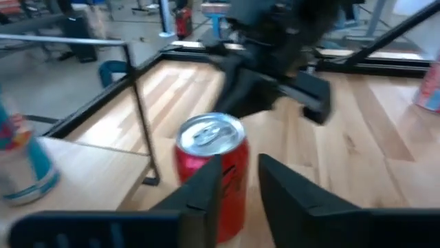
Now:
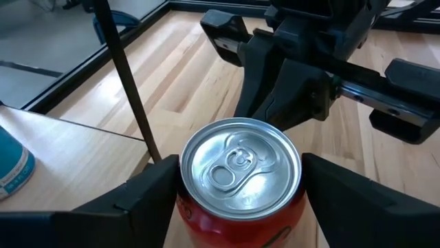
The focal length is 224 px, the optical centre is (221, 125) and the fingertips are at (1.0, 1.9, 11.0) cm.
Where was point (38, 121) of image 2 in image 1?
[59, 144]
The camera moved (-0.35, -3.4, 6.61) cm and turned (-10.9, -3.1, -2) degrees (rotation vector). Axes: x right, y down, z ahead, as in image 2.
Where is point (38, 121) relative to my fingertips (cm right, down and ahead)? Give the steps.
In image 1: (59, 144)
Lens distortion: small
Corrected for the turn = (59, 144) rotated by (10.9, 3.1, 2) degrees = (76, 96)
Shift in x = 76 − 38 = 38 px
Pixels from centre = 76 − 221 = -145 px
Depth = (focal length × move right − pixels from centre × move ahead) / shift = (224 × (-0.35) − (-145) × 6.61) / 38 = (-78.4 − (-958.45)) / 38 = 880.05 / 38 = 23.2 cm
Right of the camera ≈ -19.2 cm
Down from the camera ≈ -0.5 cm
Offset = (right, down, depth) − fingertips = (-19.2, -0.5, 23.2) − (1.0, 1.9, 11.0) = (-20.2, -2.4, 12.2) cm
Between the fingers? no
